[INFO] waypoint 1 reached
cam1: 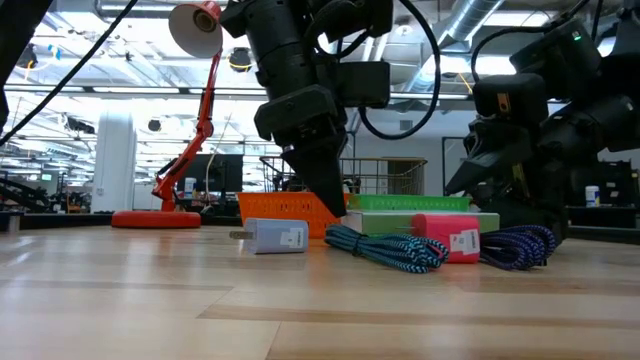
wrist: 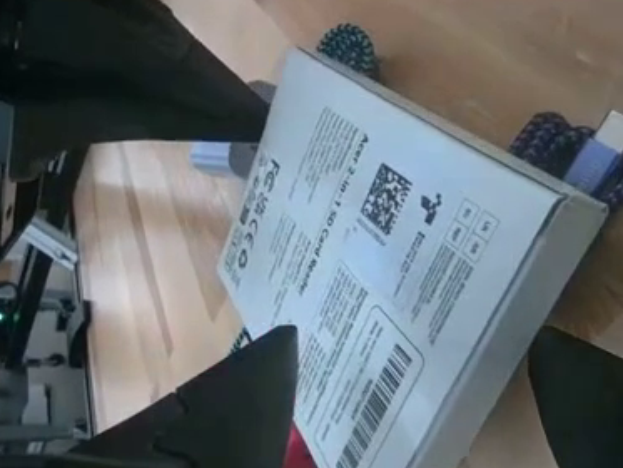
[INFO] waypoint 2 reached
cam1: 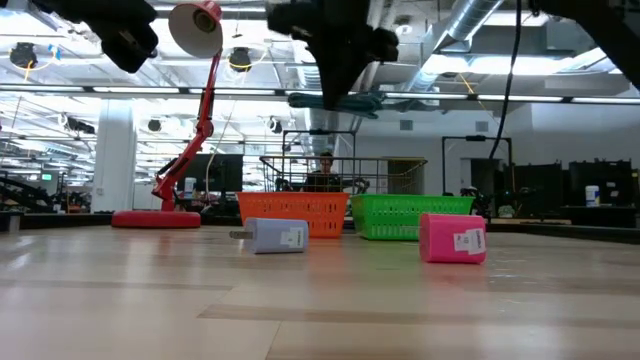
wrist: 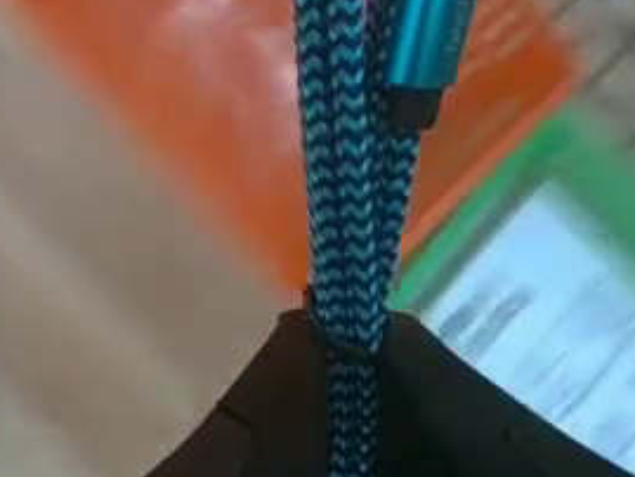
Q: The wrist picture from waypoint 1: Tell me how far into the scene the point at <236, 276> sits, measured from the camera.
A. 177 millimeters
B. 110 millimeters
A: A.
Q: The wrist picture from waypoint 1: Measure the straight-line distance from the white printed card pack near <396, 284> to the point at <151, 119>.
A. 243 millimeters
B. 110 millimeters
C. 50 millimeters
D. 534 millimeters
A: B.
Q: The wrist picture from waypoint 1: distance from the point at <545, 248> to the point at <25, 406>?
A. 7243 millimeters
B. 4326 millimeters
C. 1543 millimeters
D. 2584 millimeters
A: B.
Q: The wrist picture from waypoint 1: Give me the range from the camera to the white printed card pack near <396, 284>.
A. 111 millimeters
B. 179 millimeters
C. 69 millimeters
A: A.
